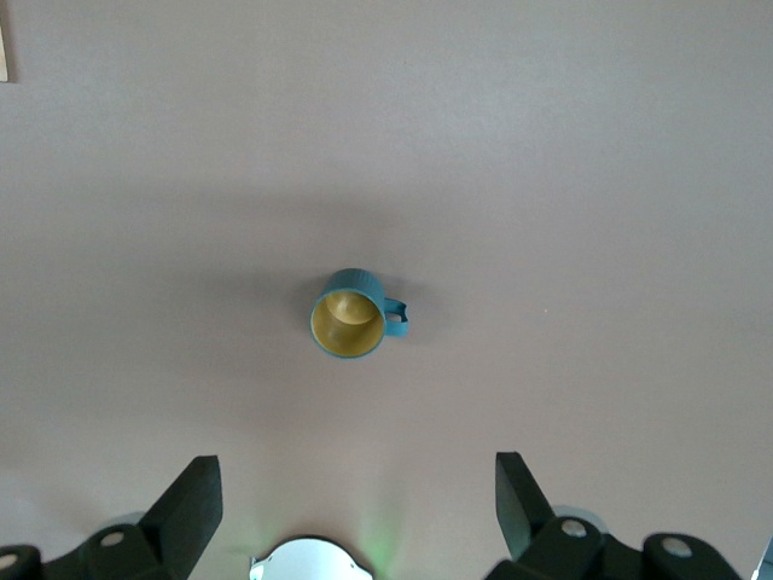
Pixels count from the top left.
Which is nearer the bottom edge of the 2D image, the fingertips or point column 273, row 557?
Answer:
Point column 273, row 557
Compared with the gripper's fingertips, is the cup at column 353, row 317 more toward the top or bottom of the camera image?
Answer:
Top
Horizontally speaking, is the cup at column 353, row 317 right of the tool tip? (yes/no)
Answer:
No
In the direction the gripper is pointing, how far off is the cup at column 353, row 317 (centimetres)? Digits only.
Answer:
42.3
